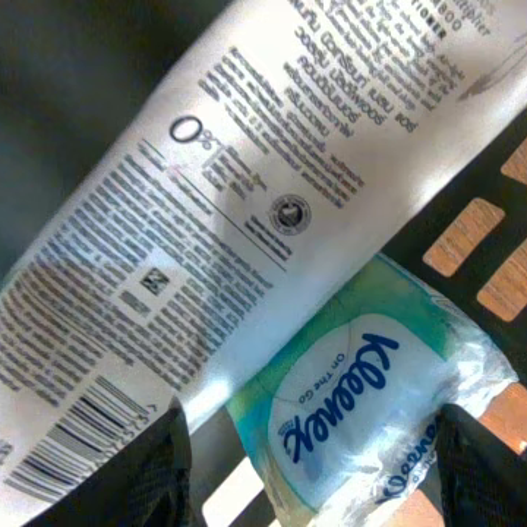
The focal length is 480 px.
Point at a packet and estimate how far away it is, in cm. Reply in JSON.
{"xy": [391, 356], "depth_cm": 8.9}
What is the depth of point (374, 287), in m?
0.100
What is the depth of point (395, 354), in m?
0.089
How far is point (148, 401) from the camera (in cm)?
9.3
